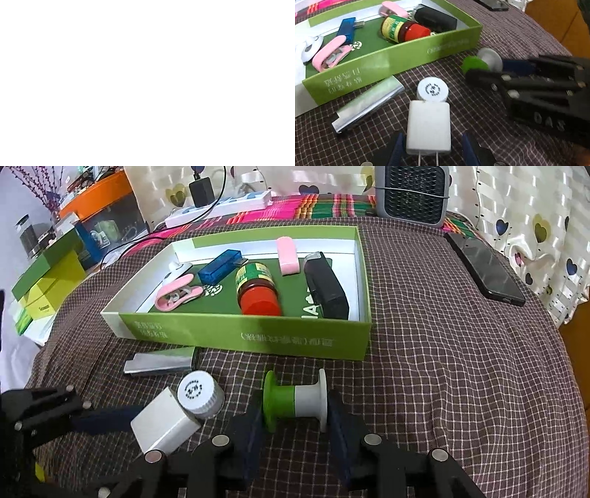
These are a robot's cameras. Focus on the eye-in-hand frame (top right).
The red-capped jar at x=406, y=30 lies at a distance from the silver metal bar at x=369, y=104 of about 3.5 inches.
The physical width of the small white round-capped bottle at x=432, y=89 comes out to 1.1 inches.
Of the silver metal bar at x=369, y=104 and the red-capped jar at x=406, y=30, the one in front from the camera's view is the silver metal bar.
